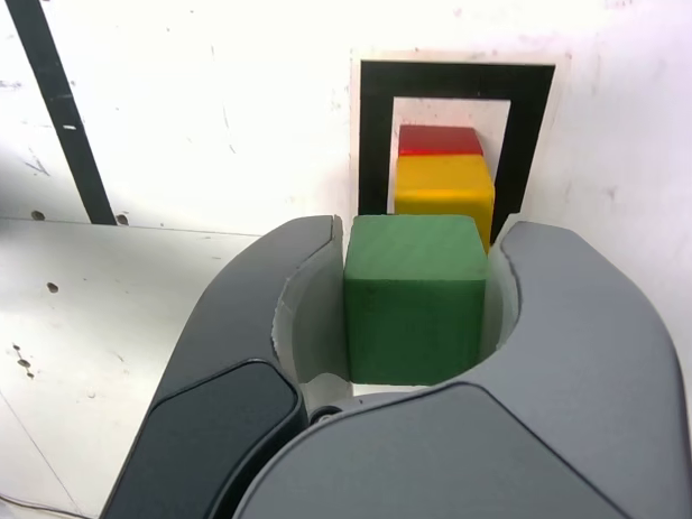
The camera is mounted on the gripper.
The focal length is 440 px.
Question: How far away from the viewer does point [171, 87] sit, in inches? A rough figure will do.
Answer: I'd say 10in.

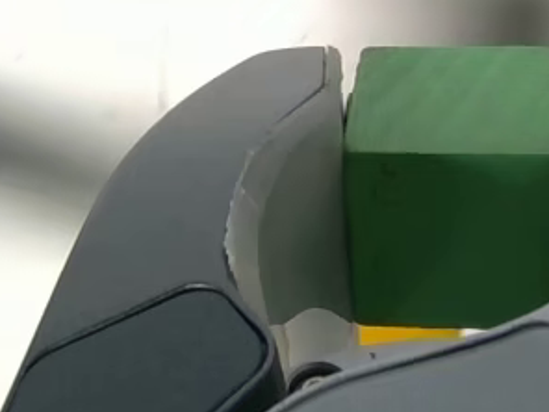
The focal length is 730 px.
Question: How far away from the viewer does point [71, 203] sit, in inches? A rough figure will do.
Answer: I'd say 15in.

